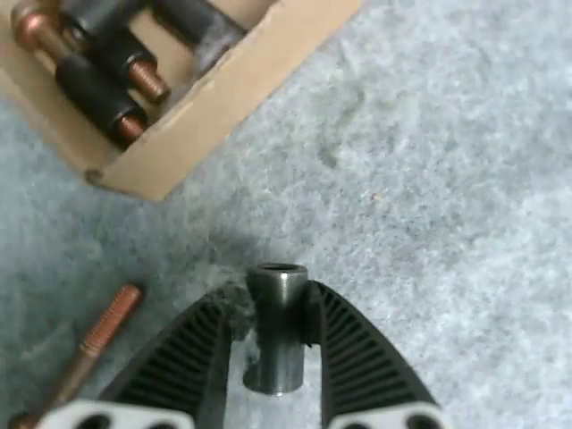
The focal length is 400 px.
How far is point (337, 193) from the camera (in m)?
0.160
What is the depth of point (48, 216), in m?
0.170
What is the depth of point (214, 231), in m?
0.163
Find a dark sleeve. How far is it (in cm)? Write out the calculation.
Pixel: (277, 349)
Opposite edges: (254, 329), (307, 330)
Span in pixels = √((307 - 254)² + (330 - 329)²) = 53 px
Real span ≈ 1.5 cm
Distance from the camera = focal length · real span / span in pixels = 400 · 1.5 / 53 = 11.3 cm
